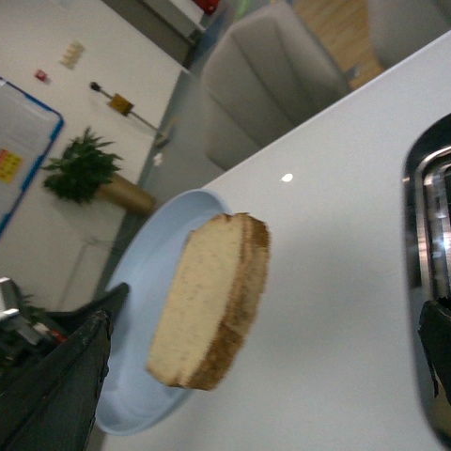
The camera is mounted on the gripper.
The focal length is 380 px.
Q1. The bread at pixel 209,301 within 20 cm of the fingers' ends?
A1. yes

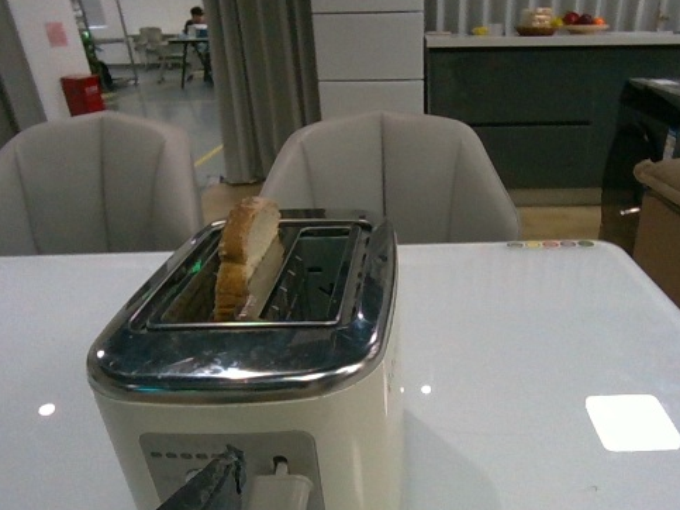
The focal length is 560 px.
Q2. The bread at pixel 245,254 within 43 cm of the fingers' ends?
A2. yes

